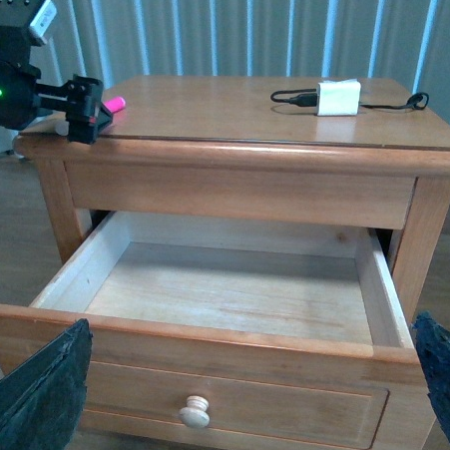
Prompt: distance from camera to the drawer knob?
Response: Approx. 314 millimetres.

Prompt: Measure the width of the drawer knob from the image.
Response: Approx. 21 millimetres.

